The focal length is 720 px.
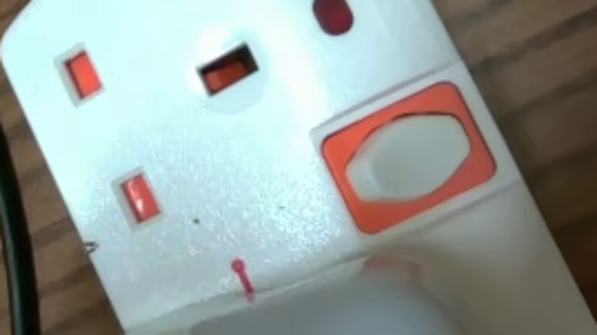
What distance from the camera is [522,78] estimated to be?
126 mm

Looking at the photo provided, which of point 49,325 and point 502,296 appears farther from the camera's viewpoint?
point 49,325

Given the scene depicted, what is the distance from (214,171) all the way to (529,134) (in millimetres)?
53

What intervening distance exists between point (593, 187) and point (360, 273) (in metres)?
0.055

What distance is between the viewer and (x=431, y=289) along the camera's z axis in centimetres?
8.8

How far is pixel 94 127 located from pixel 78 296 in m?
0.047

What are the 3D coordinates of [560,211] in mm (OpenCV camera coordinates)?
(42, 7, 126)

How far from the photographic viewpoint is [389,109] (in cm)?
10.7

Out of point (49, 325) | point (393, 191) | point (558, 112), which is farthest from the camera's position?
point (49, 325)

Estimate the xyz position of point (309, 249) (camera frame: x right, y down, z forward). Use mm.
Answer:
(1, 12, 107)

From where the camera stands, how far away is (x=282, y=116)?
107mm

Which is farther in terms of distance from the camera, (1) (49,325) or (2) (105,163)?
(1) (49,325)

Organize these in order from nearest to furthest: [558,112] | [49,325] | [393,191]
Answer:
[393,191] < [558,112] < [49,325]

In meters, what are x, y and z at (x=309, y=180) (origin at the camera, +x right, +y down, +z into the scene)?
(0.001, 0.002, 0.107)

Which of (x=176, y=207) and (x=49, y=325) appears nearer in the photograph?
(x=176, y=207)

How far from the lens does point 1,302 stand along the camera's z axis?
14.8cm

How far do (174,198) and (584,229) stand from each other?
0.220 ft

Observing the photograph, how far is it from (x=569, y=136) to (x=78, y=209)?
3.18 inches

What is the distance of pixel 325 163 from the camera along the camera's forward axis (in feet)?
0.349

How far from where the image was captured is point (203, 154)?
110mm

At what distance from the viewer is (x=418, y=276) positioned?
0.307ft

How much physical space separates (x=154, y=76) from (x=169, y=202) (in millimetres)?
20

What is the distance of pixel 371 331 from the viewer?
0.079 meters
